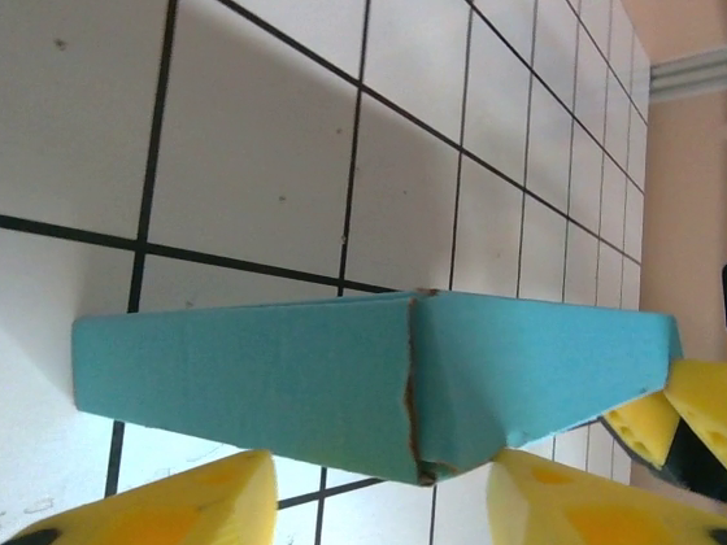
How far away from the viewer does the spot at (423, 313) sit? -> 8.2 cm.
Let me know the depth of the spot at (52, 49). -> 15.5 cm.
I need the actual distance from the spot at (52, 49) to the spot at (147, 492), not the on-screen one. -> 14.2 cm.
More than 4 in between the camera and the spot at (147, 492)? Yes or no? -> No.
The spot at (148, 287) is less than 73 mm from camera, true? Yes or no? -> No.
